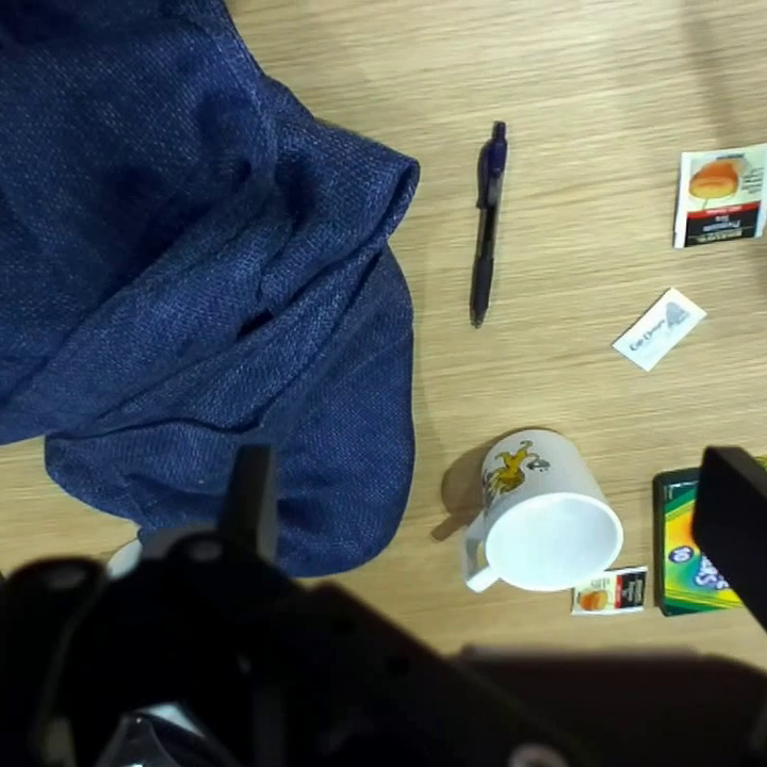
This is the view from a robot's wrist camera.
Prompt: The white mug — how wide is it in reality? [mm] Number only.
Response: 90

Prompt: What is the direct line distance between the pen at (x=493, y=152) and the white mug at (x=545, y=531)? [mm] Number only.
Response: 270

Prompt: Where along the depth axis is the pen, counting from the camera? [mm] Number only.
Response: 480

